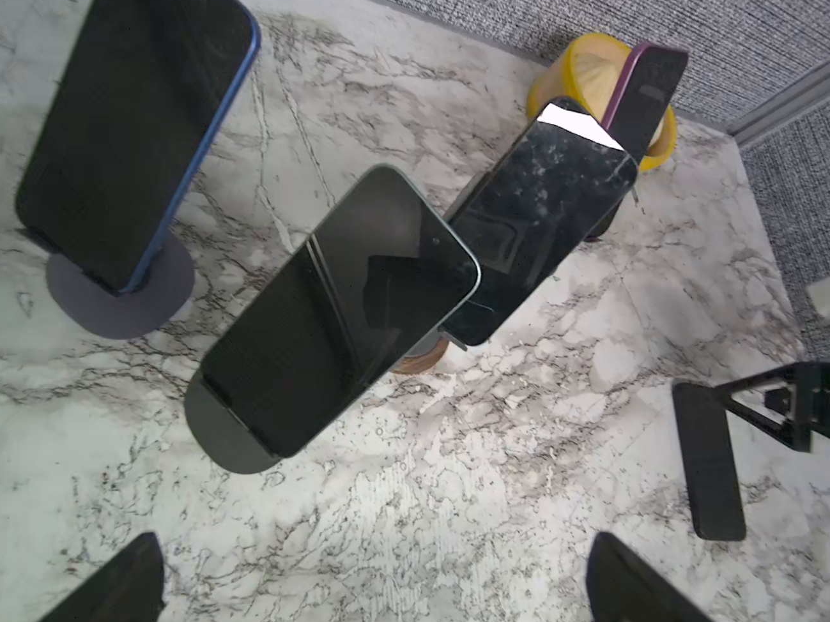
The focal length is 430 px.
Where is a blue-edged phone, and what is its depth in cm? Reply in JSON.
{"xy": [165, 50], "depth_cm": 18.7}
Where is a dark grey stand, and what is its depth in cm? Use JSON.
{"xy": [126, 316], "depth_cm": 27.7}
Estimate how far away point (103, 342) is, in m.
0.269
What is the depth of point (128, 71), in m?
0.191
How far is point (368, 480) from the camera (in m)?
0.309
